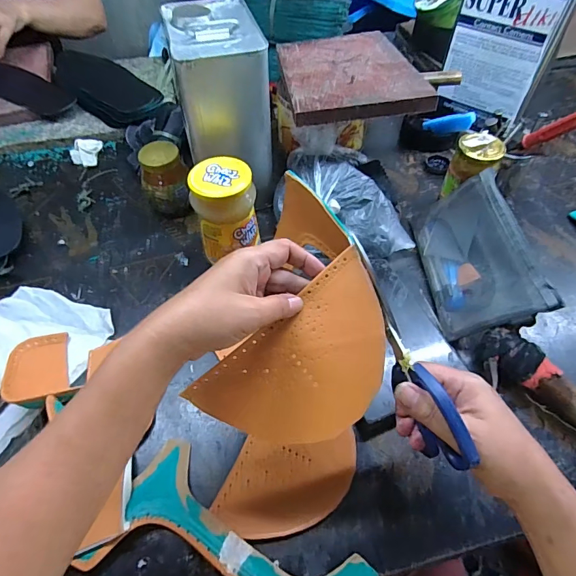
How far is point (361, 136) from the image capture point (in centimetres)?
65.6

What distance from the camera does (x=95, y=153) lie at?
27.15 inches

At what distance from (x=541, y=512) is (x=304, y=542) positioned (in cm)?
19.4

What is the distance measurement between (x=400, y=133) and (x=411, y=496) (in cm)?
60.7

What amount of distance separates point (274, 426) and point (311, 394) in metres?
0.042

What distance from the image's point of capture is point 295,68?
603 millimetres

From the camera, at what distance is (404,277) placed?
530 mm

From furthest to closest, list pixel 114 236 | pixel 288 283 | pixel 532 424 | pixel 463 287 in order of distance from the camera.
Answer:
pixel 114 236 > pixel 463 287 > pixel 532 424 > pixel 288 283

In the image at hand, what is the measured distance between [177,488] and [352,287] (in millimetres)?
252

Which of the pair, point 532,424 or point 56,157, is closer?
point 532,424

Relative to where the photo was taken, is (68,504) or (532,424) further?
(532,424)

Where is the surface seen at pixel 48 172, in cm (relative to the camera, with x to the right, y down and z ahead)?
(-40.8, -19.7, 68.0)

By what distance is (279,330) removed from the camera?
341 millimetres

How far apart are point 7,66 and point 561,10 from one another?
3.089 feet

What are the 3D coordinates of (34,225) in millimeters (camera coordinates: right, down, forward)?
(-381, -94, 598)

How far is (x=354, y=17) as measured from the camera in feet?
3.581

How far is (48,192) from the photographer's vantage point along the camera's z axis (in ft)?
2.135

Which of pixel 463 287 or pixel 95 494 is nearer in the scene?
pixel 95 494

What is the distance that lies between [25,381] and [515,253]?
22.14 inches

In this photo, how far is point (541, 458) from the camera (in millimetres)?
272

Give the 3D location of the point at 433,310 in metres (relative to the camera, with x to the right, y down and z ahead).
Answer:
(0.184, 0.029, 0.504)

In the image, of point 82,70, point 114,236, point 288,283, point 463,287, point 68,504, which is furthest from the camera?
point 82,70

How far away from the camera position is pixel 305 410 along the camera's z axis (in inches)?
13.15
